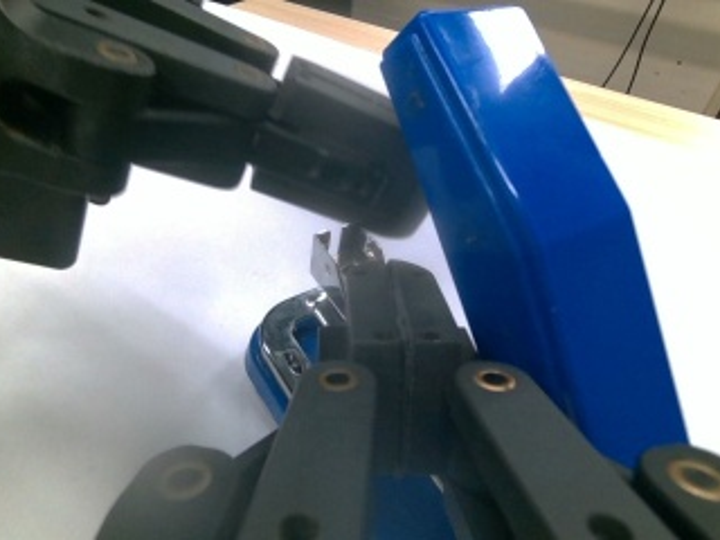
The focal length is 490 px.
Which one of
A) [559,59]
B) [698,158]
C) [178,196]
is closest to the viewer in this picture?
[178,196]

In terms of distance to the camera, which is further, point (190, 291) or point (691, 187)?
point (691, 187)

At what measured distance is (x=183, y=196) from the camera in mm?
216

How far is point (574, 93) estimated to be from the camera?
13.92 inches

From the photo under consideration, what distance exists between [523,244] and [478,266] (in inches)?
0.41

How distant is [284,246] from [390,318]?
0.340 feet

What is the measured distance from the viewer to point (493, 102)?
0.084 m

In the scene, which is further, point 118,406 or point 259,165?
point 118,406

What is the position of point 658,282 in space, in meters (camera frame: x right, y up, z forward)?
(0.112, -0.005, 0.187)

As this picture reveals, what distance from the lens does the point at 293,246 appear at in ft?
0.641

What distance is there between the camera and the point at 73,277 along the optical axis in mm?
179

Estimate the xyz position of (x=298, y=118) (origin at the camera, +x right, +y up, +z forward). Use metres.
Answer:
(-0.009, 0.022, 0.072)

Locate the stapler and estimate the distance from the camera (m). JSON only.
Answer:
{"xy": [529, 226], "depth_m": 0.080}

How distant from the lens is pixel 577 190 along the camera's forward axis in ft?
0.272

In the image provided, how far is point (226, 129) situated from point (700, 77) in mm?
1405

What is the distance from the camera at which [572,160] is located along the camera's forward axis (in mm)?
84

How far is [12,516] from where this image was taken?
0.119m
